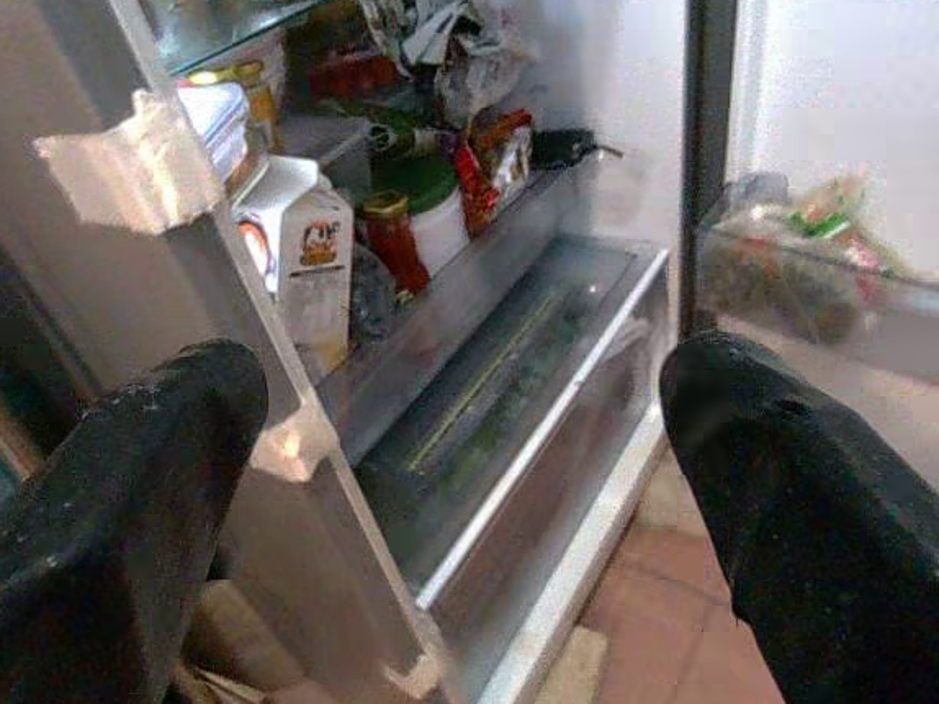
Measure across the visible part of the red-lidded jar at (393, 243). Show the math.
Actual size ≈ 9.3 cm
Edge pixels: (379, 192), (407, 290)
Size in the image = sqrt((407 - 379)^2 + (290 - 192)^2) = 102 px
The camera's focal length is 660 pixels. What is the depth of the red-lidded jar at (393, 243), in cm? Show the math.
Distance from the camera = focal length * actual size / size in the image = 660 * 9.3 / 102 = 60.2 cm
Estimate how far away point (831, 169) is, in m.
0.610
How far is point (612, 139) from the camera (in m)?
0.730
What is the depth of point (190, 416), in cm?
7.4
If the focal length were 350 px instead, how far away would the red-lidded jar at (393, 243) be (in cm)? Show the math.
Distance from the camera = focal length * actual size / size in the image = 350 * 9.3 / 102 = 31.9 cm
